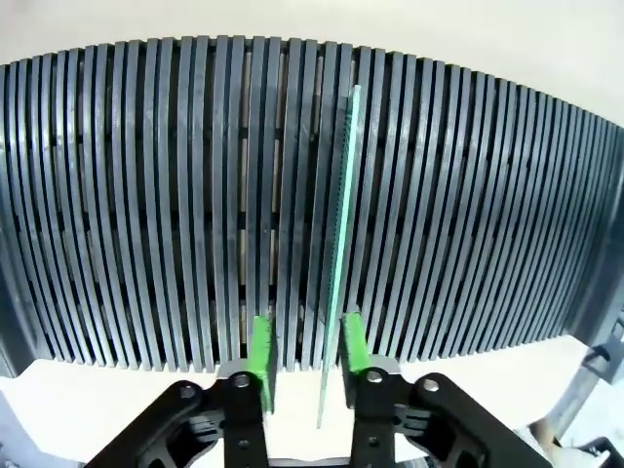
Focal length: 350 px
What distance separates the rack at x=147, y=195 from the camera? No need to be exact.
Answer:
about 6 in
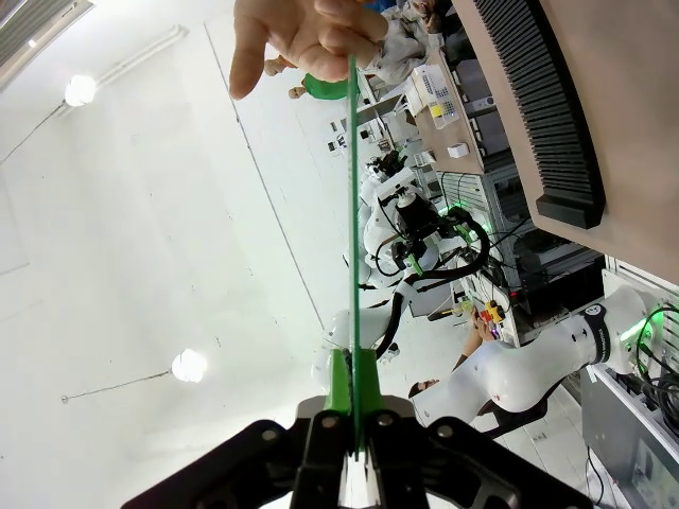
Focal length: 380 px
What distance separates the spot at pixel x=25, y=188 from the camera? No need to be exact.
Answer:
about 158 in
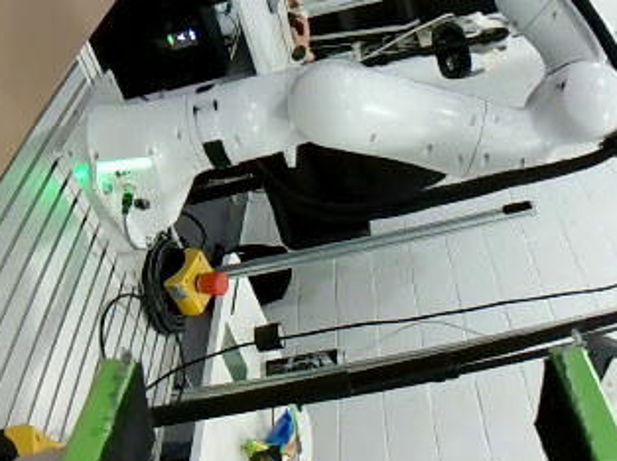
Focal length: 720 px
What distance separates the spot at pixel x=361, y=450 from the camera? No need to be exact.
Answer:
about 101 in
